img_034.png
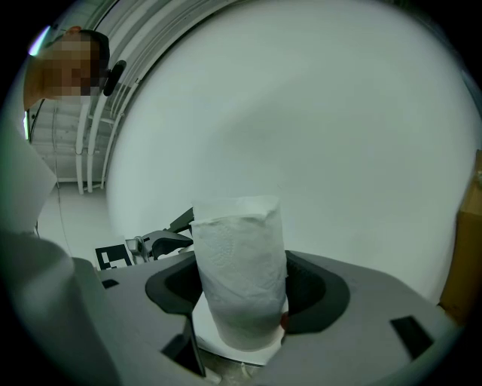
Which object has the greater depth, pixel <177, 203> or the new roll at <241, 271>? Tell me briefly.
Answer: pixel <177, 203>
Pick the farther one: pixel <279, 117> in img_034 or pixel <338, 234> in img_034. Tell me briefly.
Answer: Pixel <279, 117> in img_034 lies farther out.
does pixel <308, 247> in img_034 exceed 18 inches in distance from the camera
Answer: No
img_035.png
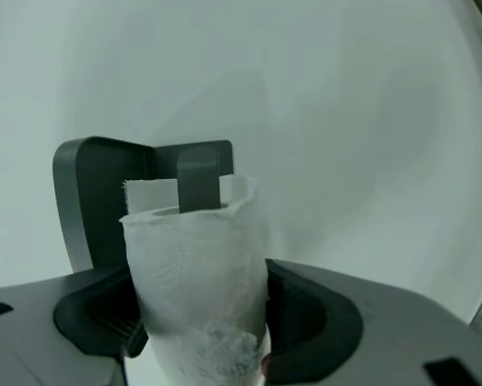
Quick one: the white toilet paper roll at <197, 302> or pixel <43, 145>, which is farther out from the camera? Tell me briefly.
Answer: Pixel <43, 145> lies farther out.
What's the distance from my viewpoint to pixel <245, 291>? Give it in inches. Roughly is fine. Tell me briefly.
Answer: Roughly 3 inches.
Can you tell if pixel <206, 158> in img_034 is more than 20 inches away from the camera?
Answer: No
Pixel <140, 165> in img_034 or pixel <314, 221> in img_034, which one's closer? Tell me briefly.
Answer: Pixel <314, 221> in img_034.
